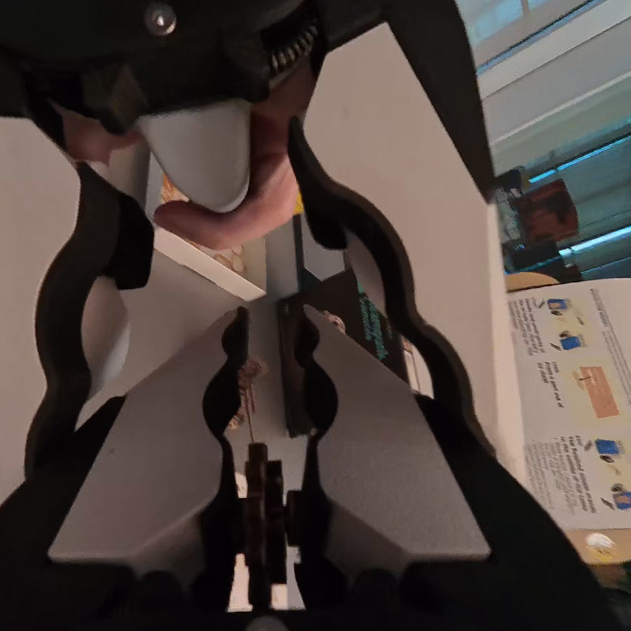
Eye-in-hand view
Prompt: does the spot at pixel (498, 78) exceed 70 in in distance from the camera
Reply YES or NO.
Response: YES.

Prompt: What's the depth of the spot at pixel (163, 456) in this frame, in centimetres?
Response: Around 7.6 cm.

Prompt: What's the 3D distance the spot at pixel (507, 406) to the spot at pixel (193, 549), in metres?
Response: Around 0.065 m.

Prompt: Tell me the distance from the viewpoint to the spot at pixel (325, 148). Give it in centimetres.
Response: Around 8.6 cm.

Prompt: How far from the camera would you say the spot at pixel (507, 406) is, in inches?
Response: Around 3.4 in.

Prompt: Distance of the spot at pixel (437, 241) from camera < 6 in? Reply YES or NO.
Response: YES.

